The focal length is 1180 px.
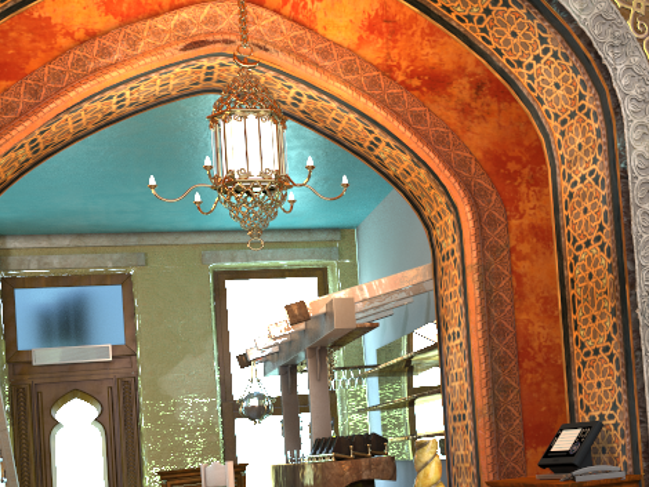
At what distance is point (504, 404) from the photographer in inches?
366

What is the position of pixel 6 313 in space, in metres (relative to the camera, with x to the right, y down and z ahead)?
(-3.87, 0.95, 16.69)

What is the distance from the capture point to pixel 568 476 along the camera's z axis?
6.50m

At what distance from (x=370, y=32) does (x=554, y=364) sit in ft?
9.79

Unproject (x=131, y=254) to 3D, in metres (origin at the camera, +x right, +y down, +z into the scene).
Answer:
(-2.42, 0.19, 16.87)

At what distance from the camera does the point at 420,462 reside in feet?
8.09

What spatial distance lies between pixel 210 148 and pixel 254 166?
4.48m

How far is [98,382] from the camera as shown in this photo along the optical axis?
16833mm

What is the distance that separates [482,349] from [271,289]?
8.18m

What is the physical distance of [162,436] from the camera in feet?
54.4

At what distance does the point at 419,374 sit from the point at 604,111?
24.3ft

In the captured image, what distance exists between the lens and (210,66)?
9.87 m

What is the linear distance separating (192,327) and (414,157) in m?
7.75

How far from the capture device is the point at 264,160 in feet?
27.1

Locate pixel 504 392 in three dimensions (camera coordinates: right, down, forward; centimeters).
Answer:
(139, 117, 932)

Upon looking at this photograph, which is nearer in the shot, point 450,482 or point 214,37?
point 214,37

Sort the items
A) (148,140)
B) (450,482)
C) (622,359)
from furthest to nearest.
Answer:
(148,140) → (450,482) → (622,359)

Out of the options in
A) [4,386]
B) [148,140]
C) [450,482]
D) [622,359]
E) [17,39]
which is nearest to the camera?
[622,359]

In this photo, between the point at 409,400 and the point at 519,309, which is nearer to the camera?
the point at 519,309

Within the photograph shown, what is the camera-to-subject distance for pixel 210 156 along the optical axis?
13.0 meters

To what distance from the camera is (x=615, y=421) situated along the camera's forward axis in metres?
6.47

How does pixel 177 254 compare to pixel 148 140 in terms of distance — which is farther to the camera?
pixel 177 254

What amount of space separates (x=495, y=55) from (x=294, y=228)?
992 centimetres
